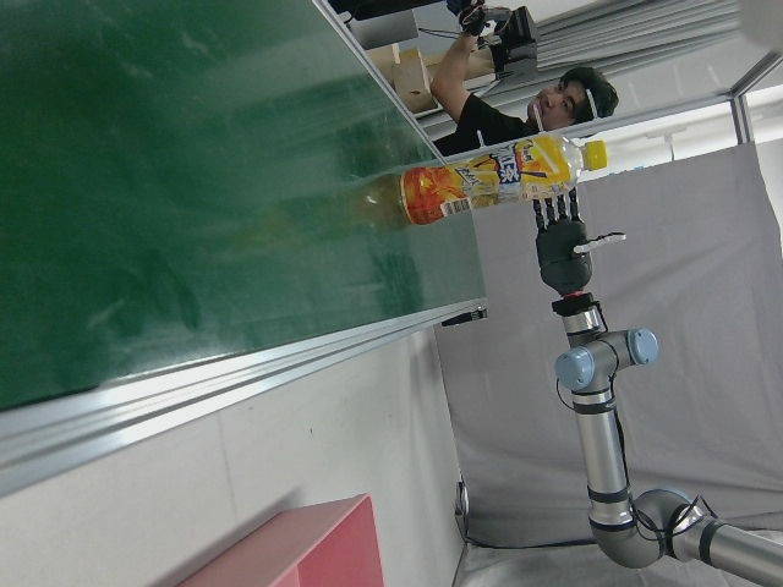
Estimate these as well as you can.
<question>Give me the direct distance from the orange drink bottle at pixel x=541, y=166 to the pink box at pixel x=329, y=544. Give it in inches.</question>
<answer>Straight line: 19.3 inches.</answer>
